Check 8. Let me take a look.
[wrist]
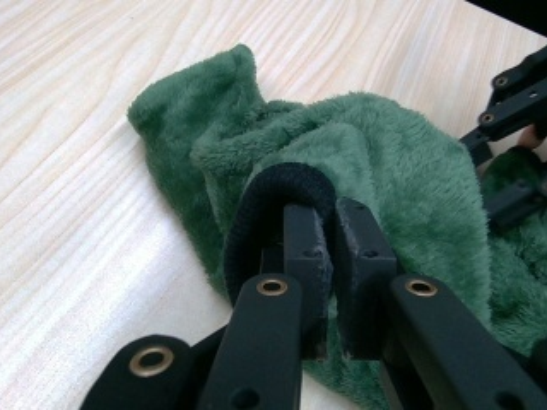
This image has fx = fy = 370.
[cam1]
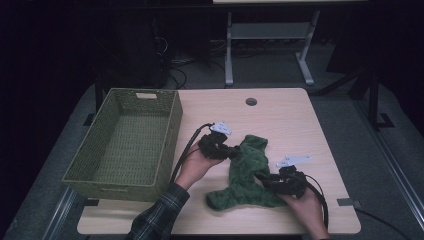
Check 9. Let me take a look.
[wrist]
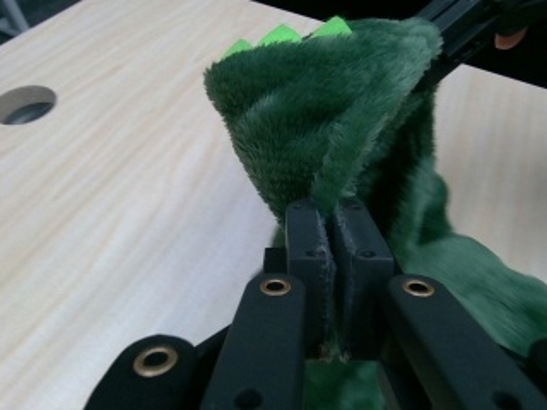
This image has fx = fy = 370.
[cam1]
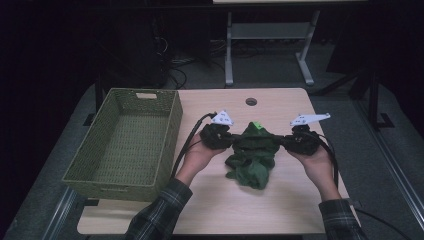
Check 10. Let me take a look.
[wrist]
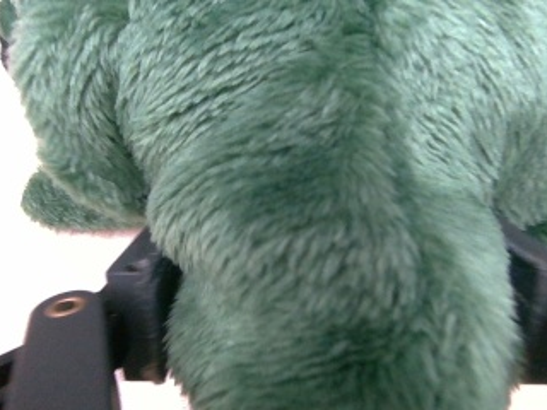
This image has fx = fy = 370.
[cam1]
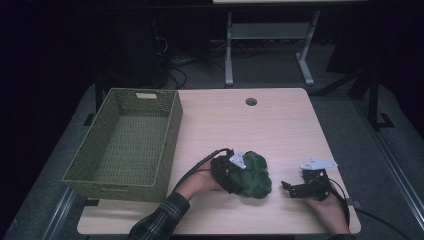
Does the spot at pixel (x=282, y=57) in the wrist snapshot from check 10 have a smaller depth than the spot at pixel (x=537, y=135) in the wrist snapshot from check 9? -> Yep
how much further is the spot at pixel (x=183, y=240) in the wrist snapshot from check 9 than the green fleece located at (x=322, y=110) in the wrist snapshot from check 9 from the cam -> 0.14 m
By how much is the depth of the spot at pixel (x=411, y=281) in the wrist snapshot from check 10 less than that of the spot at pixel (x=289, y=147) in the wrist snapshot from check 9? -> 0.05 m
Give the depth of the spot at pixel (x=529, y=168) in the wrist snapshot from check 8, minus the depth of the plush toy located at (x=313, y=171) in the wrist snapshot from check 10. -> 0.14 m
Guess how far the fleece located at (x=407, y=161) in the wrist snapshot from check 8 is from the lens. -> 0.14 m
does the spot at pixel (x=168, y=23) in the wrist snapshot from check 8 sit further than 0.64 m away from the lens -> Nope
